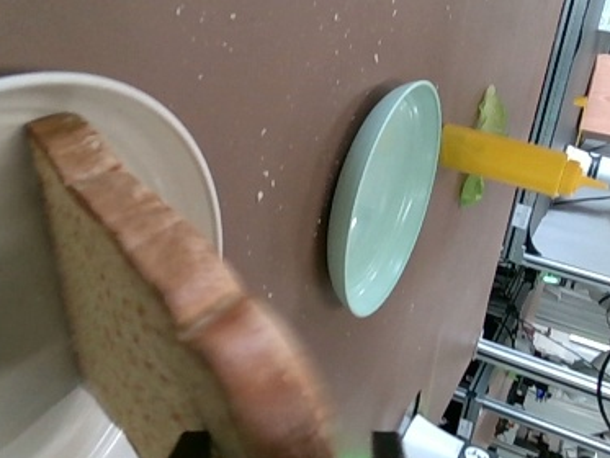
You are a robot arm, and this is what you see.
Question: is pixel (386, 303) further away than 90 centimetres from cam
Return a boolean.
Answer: False

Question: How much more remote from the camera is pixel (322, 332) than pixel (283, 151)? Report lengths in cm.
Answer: 15.2

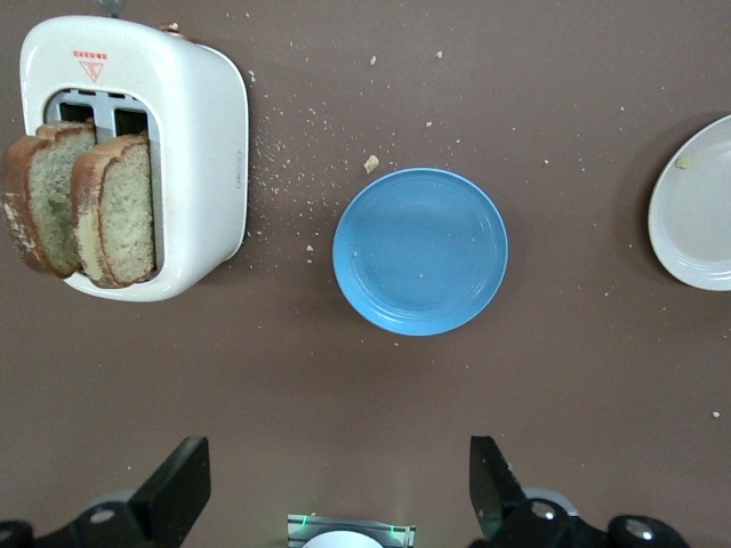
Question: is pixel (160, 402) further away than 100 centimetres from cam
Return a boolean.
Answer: False

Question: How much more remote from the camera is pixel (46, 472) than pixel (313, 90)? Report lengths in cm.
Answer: 18.5

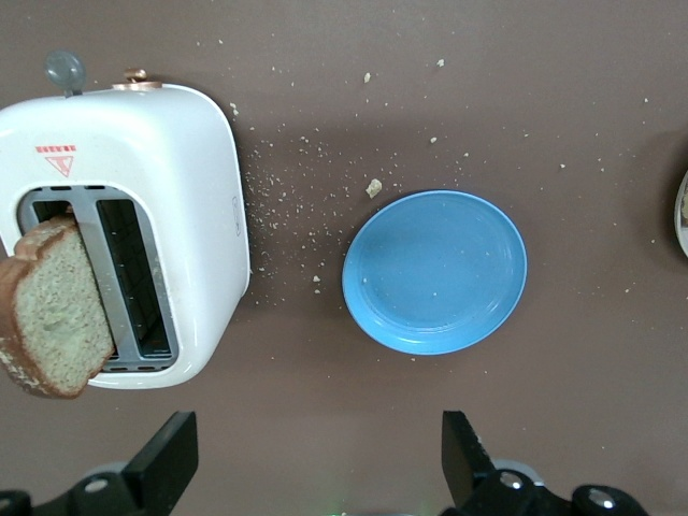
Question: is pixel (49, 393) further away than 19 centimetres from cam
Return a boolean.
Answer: True

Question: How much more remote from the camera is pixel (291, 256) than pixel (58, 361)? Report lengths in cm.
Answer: 19.6

